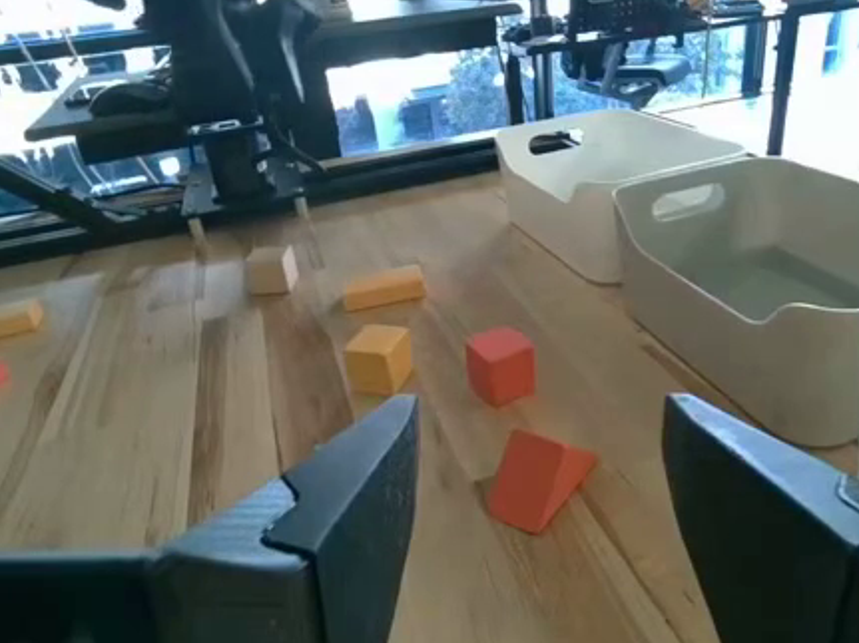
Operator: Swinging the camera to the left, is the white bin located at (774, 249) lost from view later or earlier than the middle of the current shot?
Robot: earlier
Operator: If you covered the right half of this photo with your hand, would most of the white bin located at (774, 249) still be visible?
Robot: no
